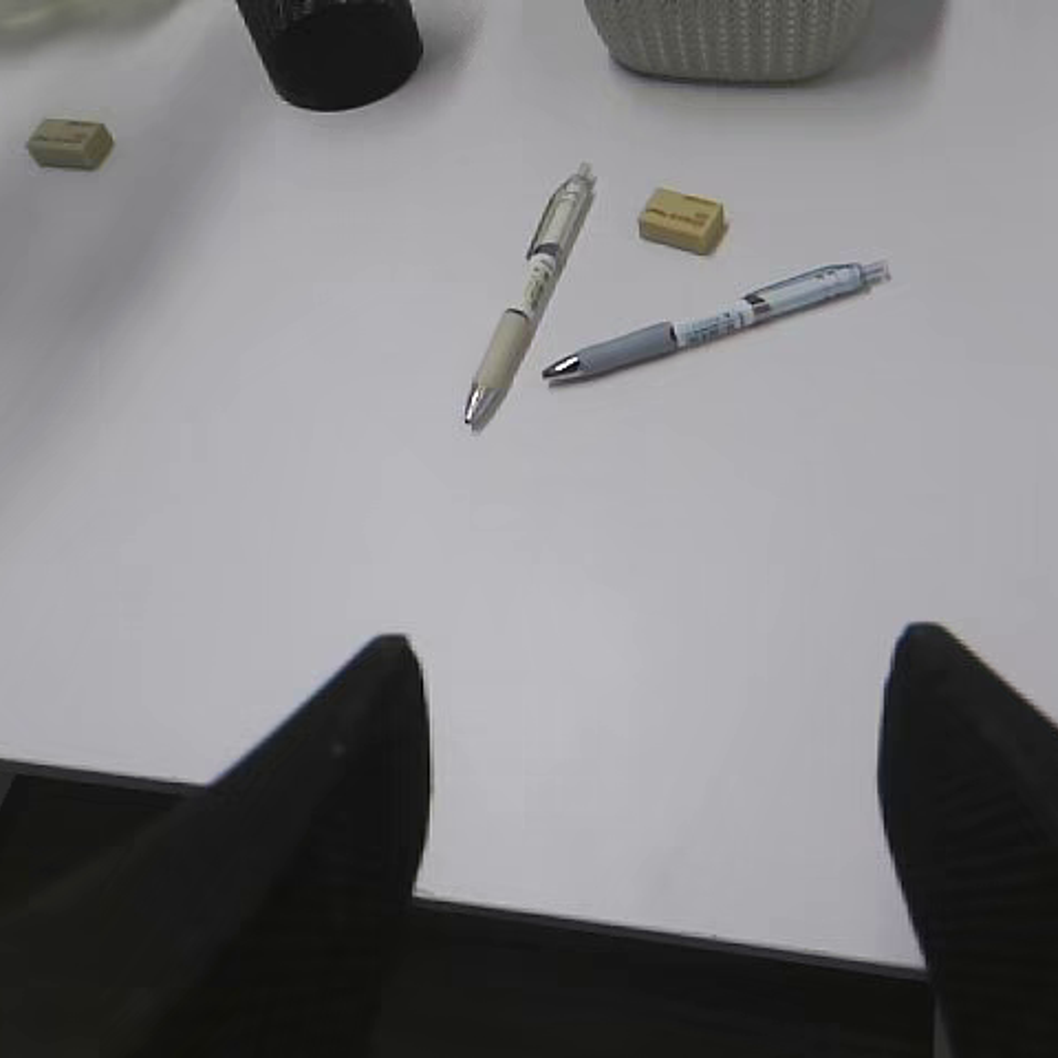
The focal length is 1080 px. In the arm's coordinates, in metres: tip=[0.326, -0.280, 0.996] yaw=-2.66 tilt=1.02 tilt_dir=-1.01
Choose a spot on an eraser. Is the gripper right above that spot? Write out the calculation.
Eraser: at (679, 217)
Where the gripper would land: (746, 1004)
Offset right in the image: about -0.008 m
Offset up in the image: about 0.296 m
Image right, in the arm's axes = (cos(yaw), sin(yaw)) = (cos(-2.66), sin(-2.66)) = (-0.886, -0.463)
Image up, in the arm's axes = (-sin(yaw), cos(yaw)) = (0.463, -0.886)
Move = offset right * image right + offset up * image up = -0.008 * (-0.886, -0.463) + 0.296 * (0.463, -0.886) = (0.144, -0.259) m
New position = tip + move = (0.326, -0.280) + (0.144, -0.259) = (0.470, -0.539) m
Distance to move = sqrt(0.144^2 + (-0.259)^2) = 0.296 m
Lined up (within 0.02 m)? 0.296 >= 0.02, so no
